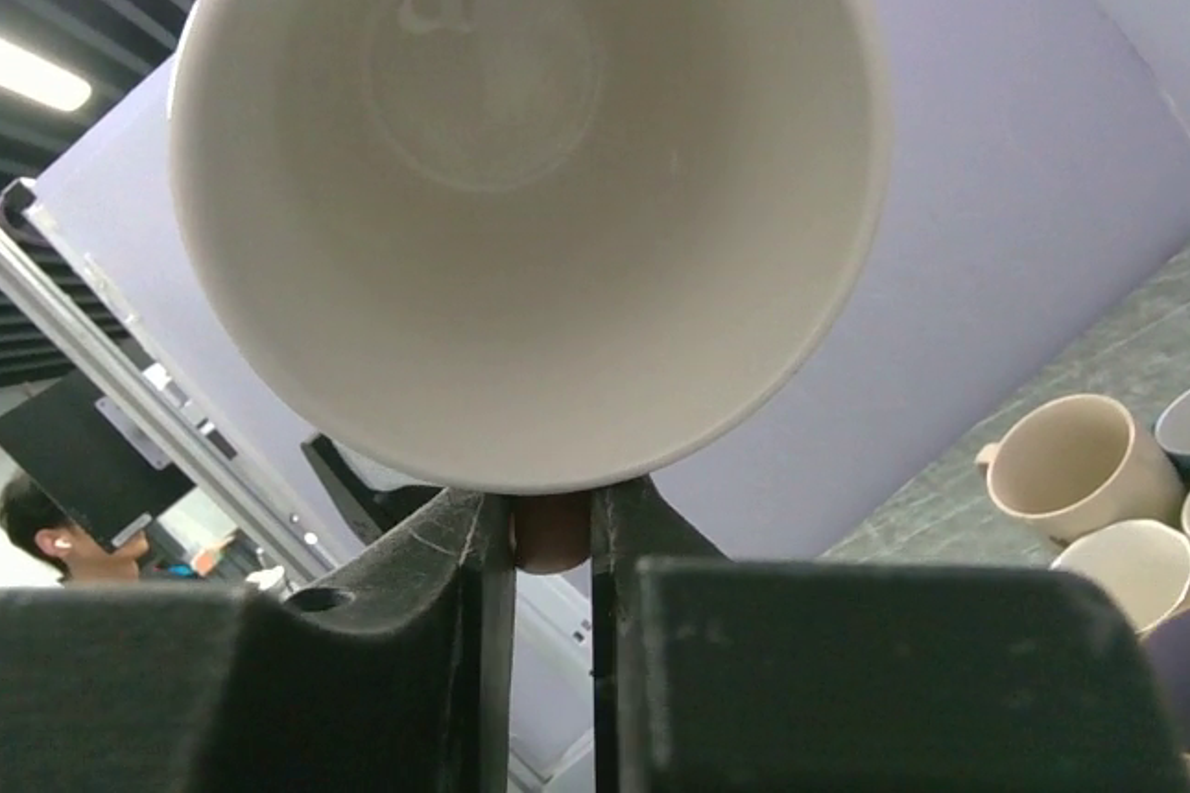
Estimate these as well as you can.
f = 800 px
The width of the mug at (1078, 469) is 9cm.
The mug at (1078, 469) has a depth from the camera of 51cm.
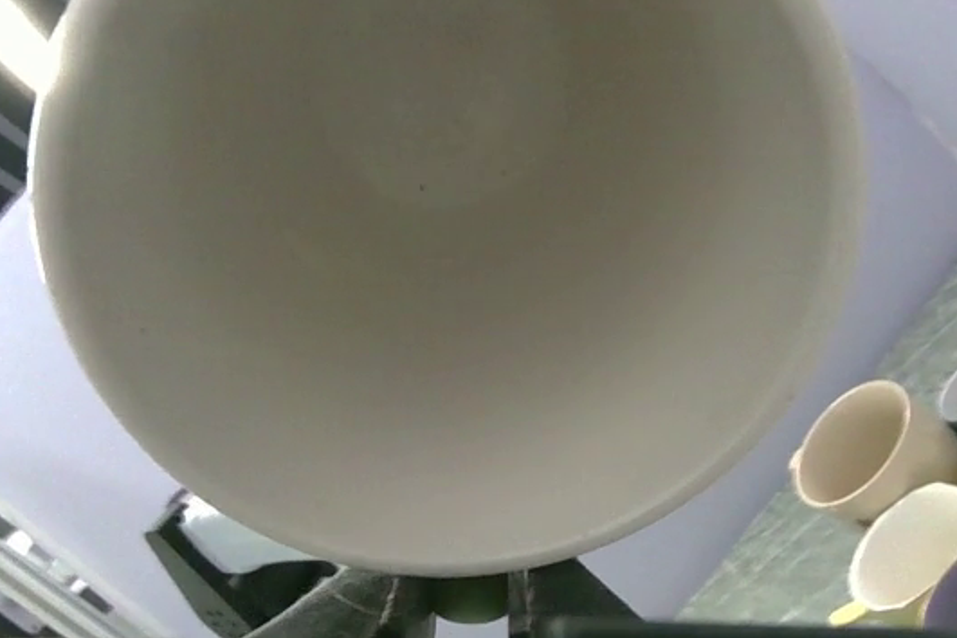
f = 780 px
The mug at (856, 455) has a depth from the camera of 53cm.
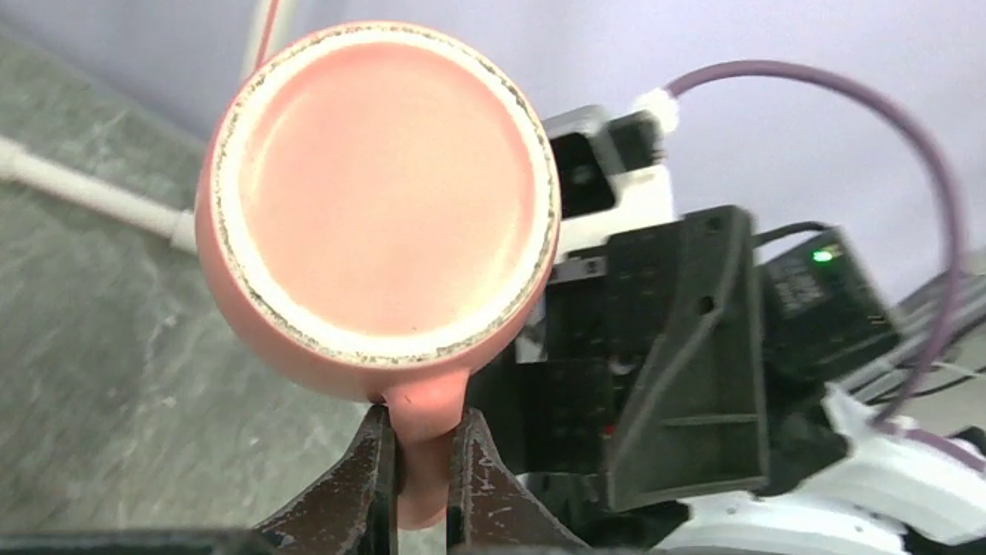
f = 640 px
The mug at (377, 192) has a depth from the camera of 11cm.
